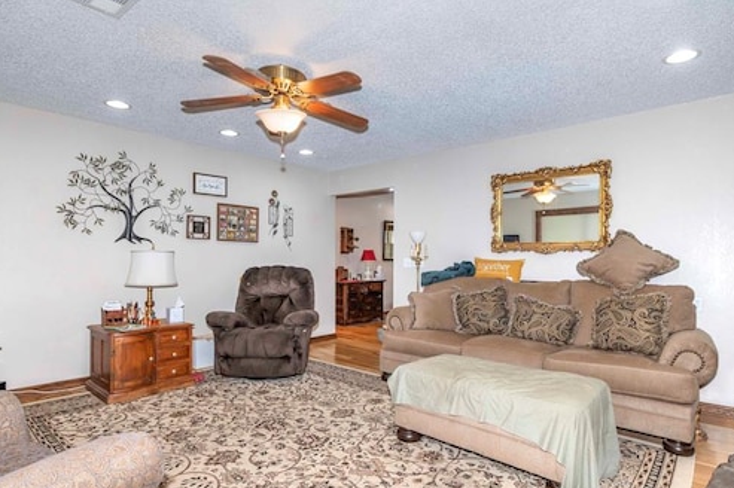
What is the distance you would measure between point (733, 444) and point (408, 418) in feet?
7.05

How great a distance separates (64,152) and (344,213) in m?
5.08

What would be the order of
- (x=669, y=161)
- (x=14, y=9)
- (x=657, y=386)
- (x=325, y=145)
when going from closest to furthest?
(x=14, y=9)
(x=657, y=386)
(x=669, y=161)
(x=325, y=145)

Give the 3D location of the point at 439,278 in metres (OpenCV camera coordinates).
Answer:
(0.80, 0.38, 4.68)

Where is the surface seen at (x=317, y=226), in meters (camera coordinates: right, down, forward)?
(-0.70, -0.25, 6.23)

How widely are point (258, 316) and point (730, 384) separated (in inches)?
170

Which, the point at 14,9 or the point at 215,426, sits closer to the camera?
the point at 14,9

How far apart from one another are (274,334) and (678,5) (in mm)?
3793

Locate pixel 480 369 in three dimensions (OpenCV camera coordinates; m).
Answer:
(0.71, 0.79, 2.69)

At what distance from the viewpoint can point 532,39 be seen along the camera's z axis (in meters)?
2.44

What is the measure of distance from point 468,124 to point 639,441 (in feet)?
9.38

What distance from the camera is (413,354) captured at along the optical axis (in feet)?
13.1

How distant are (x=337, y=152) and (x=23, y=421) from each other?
3992 mm

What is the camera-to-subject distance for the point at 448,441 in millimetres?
2556

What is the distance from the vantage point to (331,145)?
4.84 m

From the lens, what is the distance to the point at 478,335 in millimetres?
3857

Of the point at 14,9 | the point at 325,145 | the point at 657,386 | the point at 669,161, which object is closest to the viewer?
the point at 14,9

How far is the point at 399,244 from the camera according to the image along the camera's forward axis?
18.1 ft

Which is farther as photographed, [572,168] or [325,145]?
[325,145]

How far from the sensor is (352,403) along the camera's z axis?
356cm

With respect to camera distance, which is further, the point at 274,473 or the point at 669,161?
the point at 669,161

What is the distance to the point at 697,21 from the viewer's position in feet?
7.26

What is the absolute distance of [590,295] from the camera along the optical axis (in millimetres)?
3596
